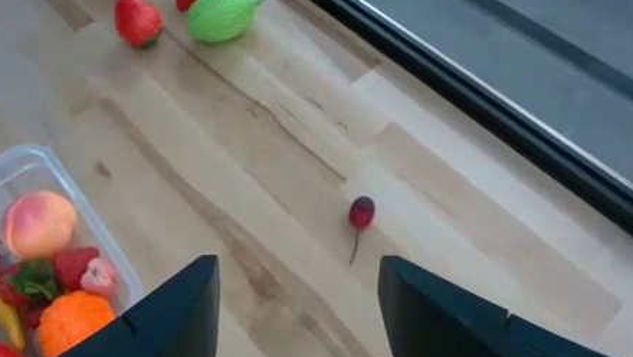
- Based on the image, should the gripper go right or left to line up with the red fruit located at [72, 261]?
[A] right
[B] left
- [B] left
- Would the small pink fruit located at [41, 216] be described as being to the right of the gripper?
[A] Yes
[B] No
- [B] No
